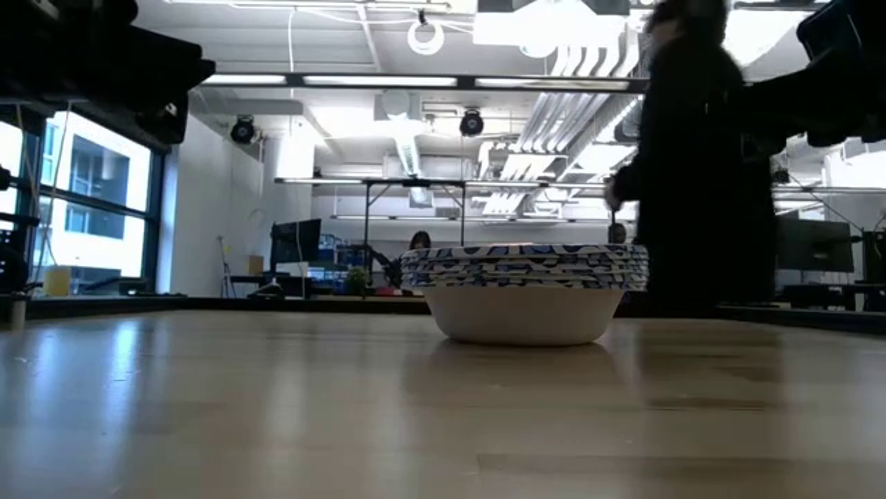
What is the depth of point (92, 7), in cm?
33.3
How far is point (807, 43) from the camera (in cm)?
39.1
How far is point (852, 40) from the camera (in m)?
0.354
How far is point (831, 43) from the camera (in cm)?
37.1
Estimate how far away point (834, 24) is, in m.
0.363
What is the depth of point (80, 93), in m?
0.368
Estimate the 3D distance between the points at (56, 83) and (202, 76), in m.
0.108
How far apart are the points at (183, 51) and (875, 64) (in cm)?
53.4
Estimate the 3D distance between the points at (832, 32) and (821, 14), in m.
0.018
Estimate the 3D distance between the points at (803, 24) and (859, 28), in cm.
4.8
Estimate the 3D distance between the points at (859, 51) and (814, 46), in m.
0.045
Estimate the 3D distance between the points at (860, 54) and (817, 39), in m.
0.046
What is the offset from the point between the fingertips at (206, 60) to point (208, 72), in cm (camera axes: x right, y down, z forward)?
-0.2, 0.8, 0.7
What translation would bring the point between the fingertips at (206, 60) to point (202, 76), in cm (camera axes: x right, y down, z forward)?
-0.8, 1.0, 0.9
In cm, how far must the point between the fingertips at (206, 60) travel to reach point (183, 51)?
1.8
